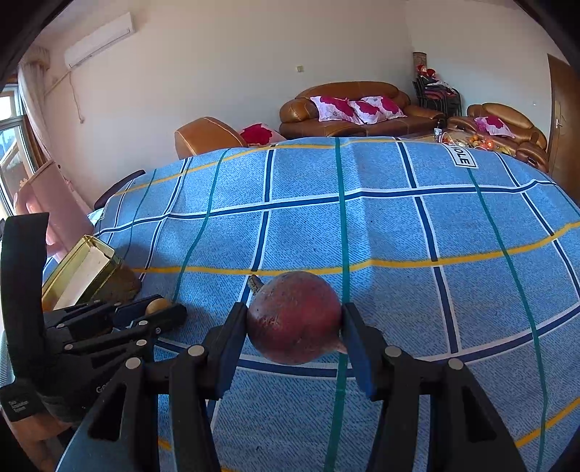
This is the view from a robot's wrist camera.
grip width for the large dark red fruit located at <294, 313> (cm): 4.5
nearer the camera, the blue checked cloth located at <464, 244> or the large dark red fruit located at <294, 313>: large dark red fruit
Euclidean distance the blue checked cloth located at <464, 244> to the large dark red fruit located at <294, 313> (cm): 16.0
